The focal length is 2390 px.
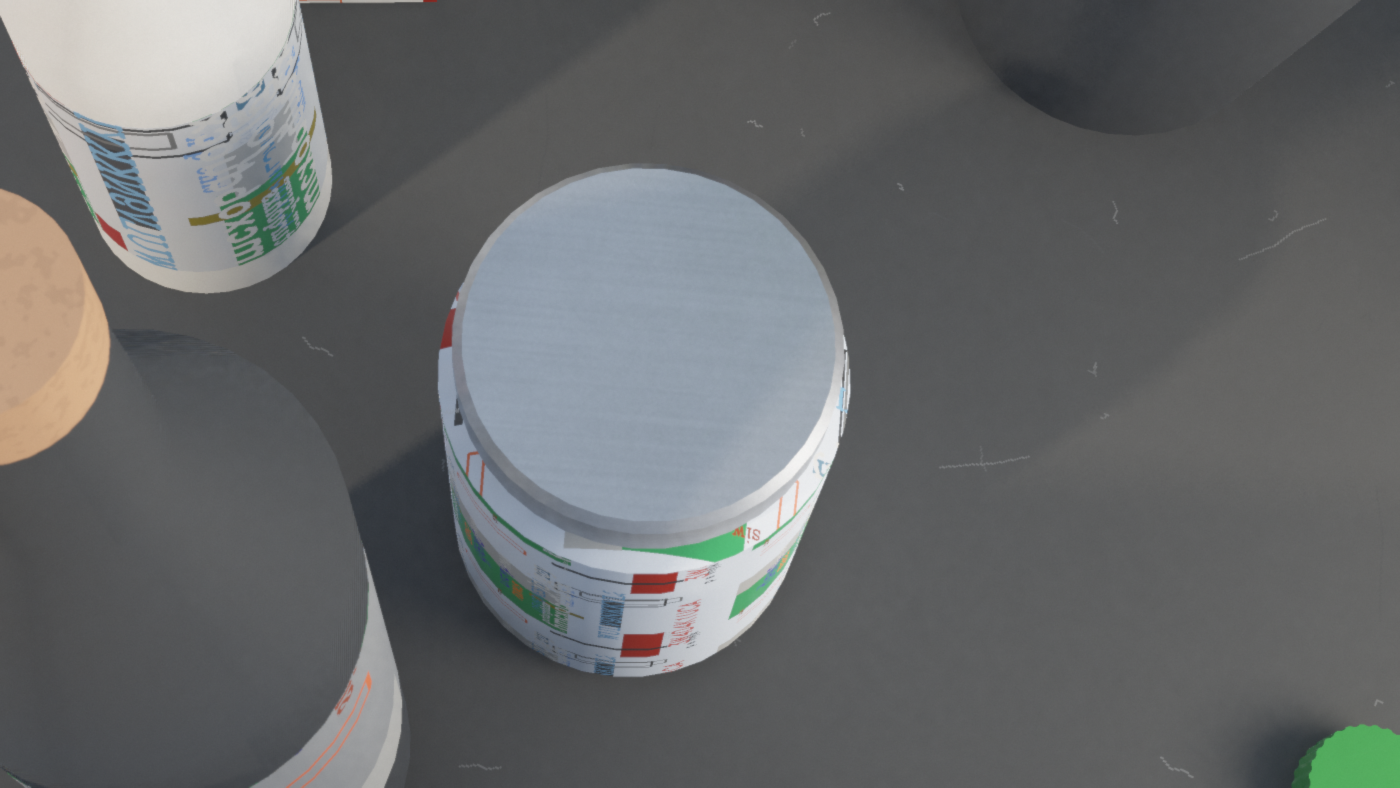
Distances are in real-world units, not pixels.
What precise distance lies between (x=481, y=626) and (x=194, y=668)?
0.712 ft

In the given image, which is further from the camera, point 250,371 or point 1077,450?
point 1077,450

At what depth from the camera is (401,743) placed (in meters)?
0.535

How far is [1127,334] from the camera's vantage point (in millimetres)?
611

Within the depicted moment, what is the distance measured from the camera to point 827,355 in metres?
0.467

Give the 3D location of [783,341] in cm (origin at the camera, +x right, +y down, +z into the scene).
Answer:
(1.6, -1.0, 46.8)

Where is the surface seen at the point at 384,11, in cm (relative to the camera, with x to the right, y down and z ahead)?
(-8.3, -10.0, 62.5)

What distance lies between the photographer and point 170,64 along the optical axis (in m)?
0.485

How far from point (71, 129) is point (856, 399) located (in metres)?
0.203

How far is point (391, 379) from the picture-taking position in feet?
1.949

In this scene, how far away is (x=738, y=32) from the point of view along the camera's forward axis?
2.068 feet

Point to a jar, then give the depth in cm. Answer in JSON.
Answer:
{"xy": [639, 414], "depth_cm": 46.1}

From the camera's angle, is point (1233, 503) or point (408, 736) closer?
point (408, 736)

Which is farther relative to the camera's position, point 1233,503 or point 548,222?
point 1233,503

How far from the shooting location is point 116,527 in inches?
12.94

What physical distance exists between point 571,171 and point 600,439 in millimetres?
170

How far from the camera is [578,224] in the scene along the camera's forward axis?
47.3 cm

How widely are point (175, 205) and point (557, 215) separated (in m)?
0.116
